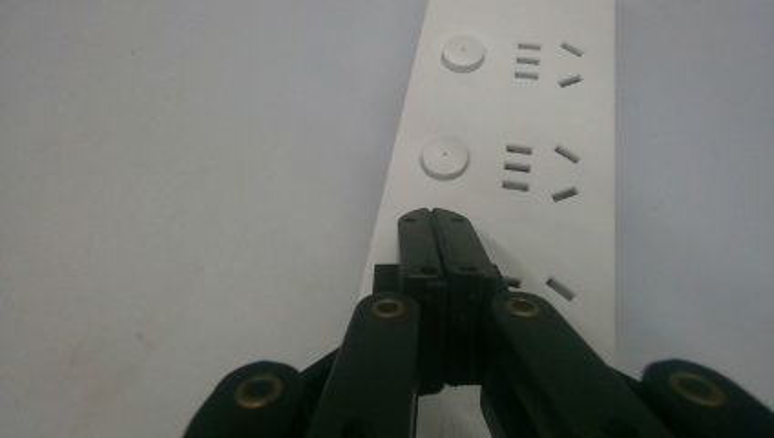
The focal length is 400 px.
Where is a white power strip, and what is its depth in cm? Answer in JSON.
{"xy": [504, 154], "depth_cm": 12.7}
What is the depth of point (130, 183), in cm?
16.8
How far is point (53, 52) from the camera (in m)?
0.201
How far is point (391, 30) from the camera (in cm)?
19.3
